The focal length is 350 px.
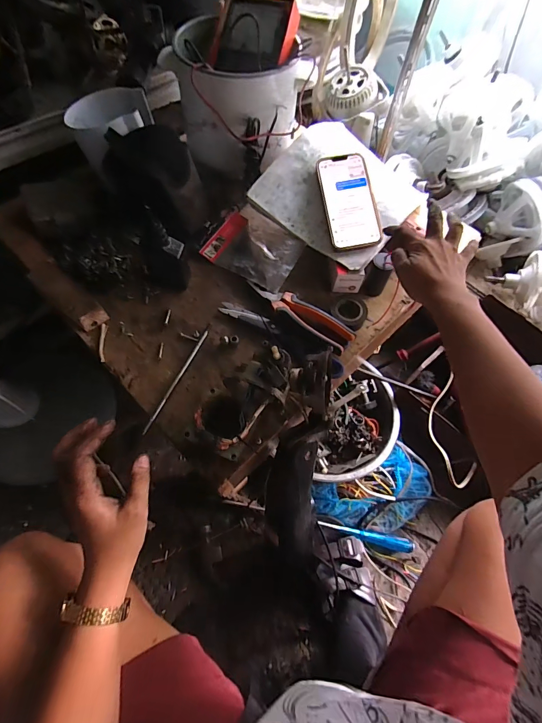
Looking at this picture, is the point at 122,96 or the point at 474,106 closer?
the point at 122,96

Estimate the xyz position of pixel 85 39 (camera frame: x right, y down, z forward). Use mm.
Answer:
(-330, -573, 623)

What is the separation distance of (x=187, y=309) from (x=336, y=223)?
0.274 metres

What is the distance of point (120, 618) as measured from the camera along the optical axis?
0.321 meters

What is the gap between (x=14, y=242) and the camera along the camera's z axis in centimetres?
54.4

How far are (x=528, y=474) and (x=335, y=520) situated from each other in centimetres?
47.3

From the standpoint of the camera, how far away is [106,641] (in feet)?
1.010

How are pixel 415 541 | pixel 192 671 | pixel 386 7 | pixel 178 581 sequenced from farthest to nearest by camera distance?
pixel 386 7 > pixel 415 541 > pixel 178 581 > pixel 192 671

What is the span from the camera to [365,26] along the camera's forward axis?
898mm

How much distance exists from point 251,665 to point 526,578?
558 millimetres

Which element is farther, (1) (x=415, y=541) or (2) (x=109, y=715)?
(1) (x=415, y=541)

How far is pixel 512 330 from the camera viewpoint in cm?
70.2

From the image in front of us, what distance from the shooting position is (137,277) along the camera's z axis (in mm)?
560

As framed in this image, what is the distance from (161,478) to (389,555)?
0.487 metres

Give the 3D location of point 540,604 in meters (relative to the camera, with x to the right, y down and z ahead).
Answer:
(0.170, 0.153, 0.220)

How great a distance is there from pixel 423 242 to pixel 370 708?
466 mm

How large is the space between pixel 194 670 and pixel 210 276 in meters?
0.529

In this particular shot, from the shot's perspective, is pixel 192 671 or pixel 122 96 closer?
pixel 192 671

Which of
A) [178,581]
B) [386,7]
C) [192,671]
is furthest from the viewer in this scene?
[386,7]

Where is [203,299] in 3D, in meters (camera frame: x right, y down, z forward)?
(-0.109, -0.099, 0.560)

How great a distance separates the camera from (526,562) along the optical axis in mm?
239

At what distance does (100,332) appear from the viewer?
0.523 meters

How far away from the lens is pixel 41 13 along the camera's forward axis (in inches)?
23.42
